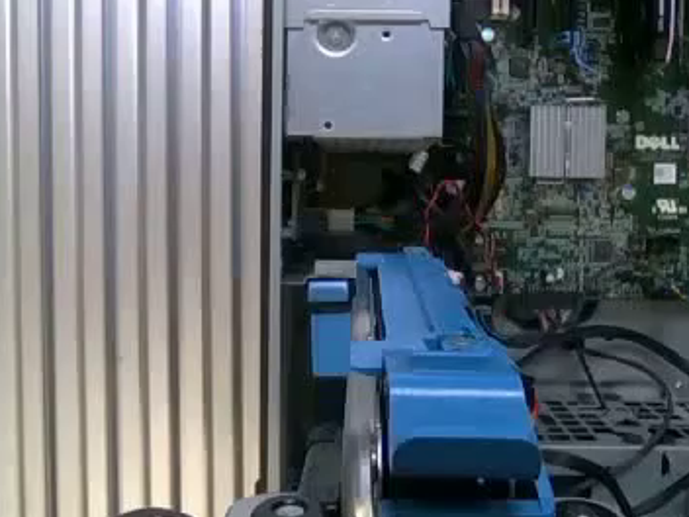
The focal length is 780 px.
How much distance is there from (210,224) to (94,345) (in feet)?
0.34

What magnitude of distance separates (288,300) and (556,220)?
0.20 m

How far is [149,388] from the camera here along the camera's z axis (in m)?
0.48

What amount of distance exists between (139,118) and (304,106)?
7.80 inches

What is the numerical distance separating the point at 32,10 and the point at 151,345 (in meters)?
0.22

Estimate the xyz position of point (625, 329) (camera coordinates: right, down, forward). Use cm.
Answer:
(16.7, 4.2, 46.2)

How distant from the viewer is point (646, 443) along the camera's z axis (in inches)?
15.17

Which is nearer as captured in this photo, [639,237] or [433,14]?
[433,14]

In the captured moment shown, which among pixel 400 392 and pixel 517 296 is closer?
pixel 400 392

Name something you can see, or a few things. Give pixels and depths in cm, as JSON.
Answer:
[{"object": "blue carrier", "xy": [439, 414], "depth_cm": 11.1}]

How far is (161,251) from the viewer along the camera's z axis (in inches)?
18.69

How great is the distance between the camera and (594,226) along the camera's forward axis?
454 mm

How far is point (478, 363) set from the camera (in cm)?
12.5

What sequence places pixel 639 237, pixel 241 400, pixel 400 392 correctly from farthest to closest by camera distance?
1. pixel 241 400
2. pixel 639 237
3. pixel 400 392

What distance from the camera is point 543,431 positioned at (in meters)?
0.41

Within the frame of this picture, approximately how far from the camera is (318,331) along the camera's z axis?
32.3cm

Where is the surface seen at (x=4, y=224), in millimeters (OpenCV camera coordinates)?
(-207, -21, 473)

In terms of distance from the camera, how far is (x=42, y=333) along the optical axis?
0.48 meters
